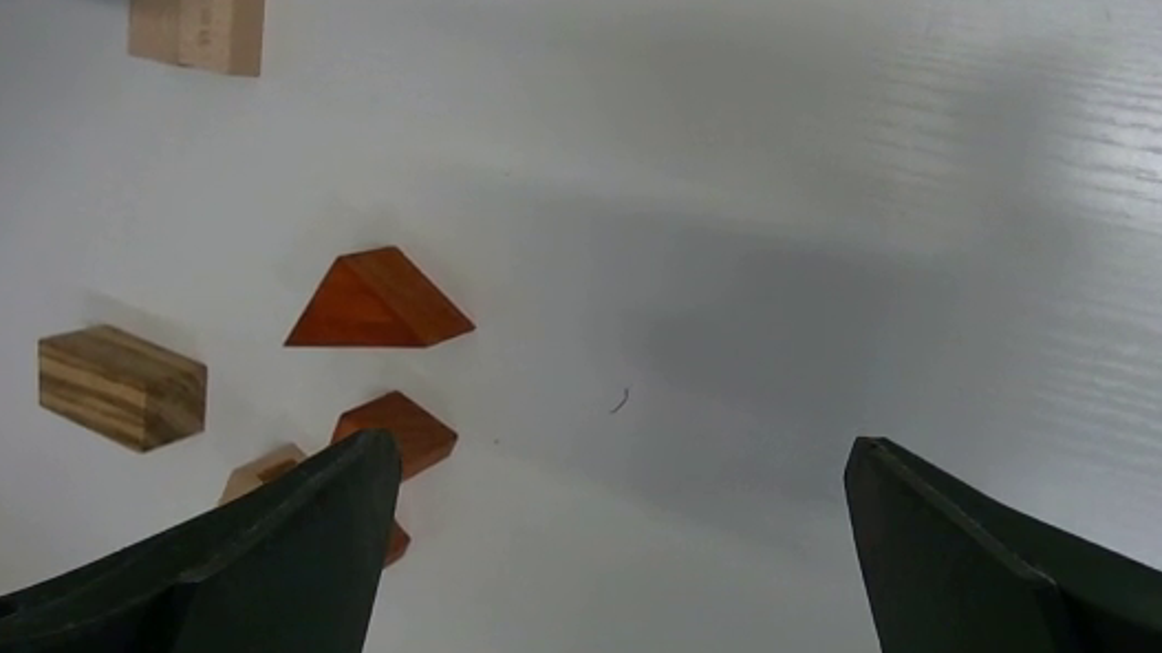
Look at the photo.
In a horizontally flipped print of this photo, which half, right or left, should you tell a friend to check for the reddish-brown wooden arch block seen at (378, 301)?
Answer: right
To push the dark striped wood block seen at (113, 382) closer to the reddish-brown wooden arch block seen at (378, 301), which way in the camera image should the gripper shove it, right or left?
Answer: right
